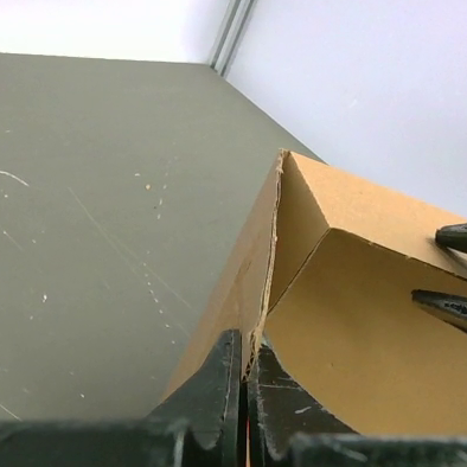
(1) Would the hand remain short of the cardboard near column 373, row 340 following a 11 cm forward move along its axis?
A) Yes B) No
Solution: B
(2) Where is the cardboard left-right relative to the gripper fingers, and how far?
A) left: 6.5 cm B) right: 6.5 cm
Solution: B
